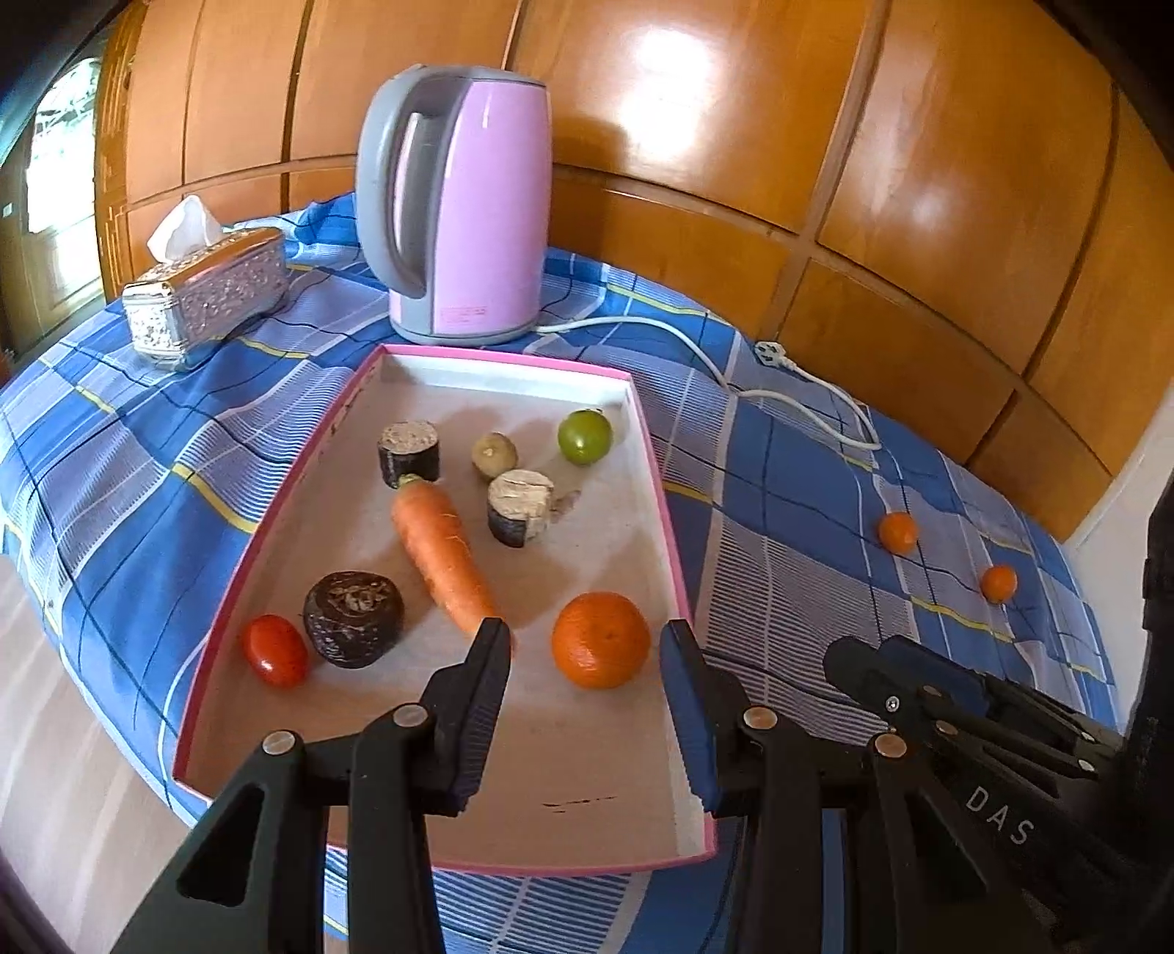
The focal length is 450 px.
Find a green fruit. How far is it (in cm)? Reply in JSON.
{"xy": [585, 432], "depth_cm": 25.8}
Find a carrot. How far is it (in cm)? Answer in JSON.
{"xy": [425, 518], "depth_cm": 18.8}
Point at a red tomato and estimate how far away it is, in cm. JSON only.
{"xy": [275, 650], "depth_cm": 13.5}
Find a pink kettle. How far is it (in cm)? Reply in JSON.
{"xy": [454, 144], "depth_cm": 23.0}
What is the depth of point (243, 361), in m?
0.304
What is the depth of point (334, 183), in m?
0.460
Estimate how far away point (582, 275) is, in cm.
47.5
